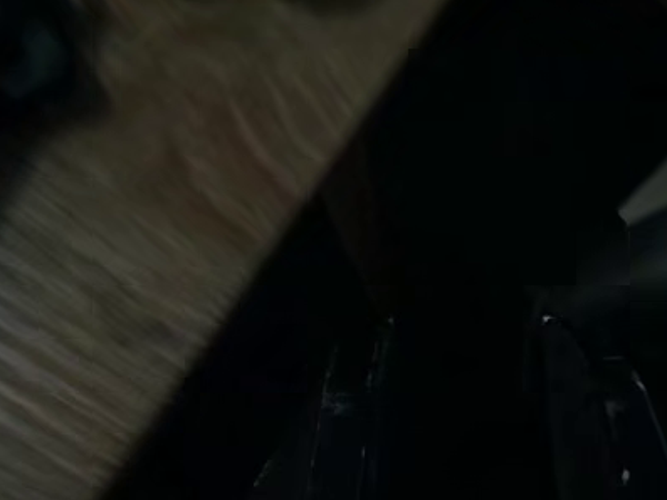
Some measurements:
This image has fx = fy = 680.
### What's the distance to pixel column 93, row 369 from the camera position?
12.0 centimetres

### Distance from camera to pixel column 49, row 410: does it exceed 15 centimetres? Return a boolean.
false

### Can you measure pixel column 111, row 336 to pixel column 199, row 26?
5.9 centimetres

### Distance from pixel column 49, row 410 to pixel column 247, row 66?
7.1 centimetres

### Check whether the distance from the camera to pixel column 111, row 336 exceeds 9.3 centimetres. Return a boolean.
true

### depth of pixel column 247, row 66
13.3 centimetres

